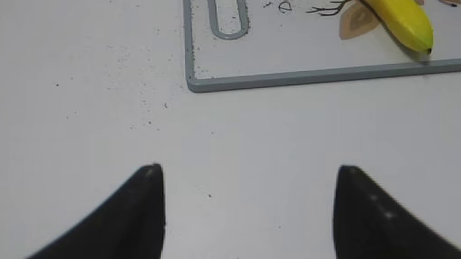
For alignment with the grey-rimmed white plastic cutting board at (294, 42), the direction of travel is right.
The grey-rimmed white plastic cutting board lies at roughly 45.6 cm from the camera.
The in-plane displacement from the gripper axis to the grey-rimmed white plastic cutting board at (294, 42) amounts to 5.0 cm to the right and 4.9 cm down.
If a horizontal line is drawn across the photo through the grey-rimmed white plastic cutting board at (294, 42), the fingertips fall below it.
